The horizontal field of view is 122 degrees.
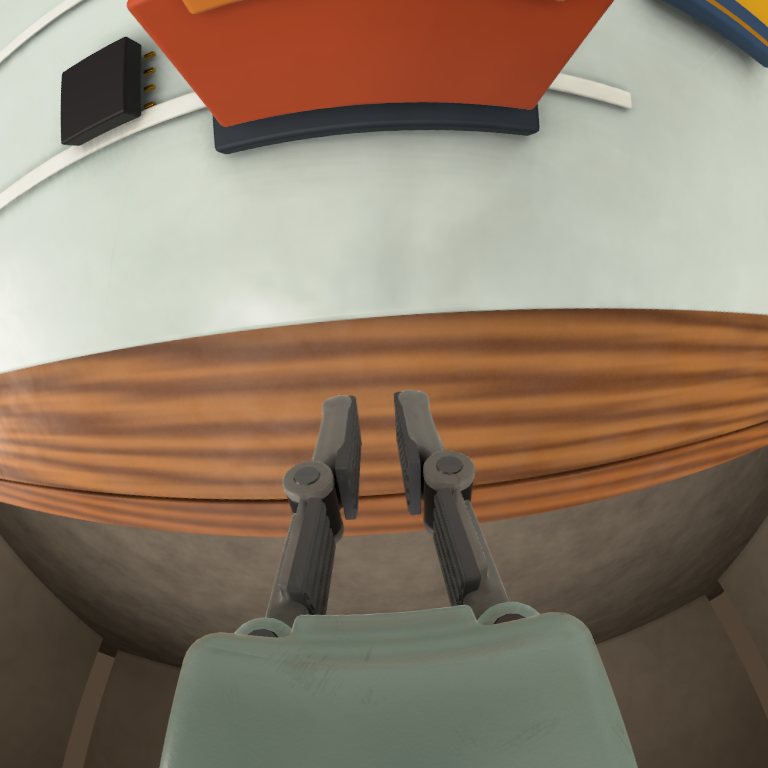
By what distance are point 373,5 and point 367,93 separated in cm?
4.7

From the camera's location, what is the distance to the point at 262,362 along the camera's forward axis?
23.4 centimetres

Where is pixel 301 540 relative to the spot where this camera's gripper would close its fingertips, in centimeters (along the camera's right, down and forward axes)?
(-1.8, 1.7, -5.5)

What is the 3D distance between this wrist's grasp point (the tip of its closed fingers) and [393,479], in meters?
0.16

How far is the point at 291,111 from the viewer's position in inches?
4.44

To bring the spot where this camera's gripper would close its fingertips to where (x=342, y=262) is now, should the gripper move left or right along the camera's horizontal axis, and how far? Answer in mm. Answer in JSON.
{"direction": "left", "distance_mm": 19}

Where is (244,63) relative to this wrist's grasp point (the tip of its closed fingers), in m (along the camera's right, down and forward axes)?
(-0.043, -0.126, -0.057)

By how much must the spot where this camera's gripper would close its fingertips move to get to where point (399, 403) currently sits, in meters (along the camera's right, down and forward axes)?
(0.008, -0.014, -0.001)

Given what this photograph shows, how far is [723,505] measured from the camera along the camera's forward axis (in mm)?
1823

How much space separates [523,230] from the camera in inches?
6.80

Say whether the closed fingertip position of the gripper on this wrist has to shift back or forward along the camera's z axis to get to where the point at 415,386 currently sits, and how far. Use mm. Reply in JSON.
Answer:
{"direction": "forward", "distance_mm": 112}

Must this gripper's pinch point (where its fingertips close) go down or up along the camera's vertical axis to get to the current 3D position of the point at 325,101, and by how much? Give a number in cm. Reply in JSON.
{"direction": "up", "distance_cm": 13.2}

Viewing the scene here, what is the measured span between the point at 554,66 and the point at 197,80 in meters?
0.12

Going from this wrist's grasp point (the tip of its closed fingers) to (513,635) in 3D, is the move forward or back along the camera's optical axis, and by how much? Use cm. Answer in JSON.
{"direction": "back", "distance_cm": 9.1}

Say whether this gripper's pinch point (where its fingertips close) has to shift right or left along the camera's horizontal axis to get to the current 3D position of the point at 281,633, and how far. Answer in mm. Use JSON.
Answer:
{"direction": "left", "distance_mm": 18}

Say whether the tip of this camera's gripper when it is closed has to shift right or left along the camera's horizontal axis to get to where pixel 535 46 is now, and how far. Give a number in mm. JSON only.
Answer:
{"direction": "right", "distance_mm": 52}

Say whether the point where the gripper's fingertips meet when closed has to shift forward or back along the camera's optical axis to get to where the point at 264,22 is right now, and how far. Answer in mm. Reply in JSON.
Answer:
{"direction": "back", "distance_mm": 74}

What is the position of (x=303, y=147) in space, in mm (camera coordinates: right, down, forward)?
(-40, -118, 149)

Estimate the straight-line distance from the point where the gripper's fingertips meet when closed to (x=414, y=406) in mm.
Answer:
19

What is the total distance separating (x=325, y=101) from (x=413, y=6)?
0.190 ft
